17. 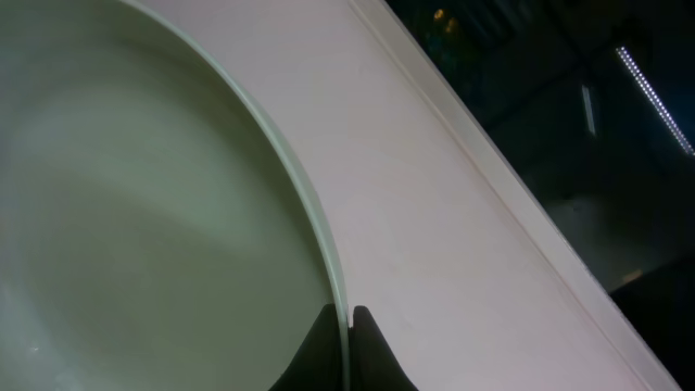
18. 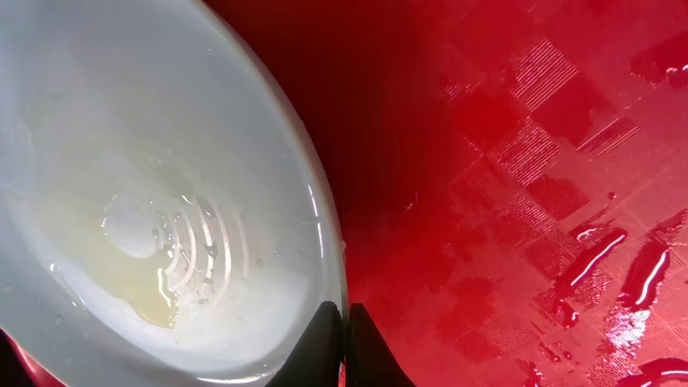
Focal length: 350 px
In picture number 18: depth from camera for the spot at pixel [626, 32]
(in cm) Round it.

roughly 7 centimetres

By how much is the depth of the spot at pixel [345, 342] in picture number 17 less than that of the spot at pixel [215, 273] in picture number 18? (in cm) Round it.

5 centimetres

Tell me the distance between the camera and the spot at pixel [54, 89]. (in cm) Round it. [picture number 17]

roughly 12 centimetres

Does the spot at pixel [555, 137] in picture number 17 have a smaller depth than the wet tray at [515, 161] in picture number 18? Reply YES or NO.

NO

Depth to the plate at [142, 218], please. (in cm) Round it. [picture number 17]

roughly 12 centimetres

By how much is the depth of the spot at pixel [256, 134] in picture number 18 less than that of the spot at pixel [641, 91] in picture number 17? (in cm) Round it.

93 centimetres

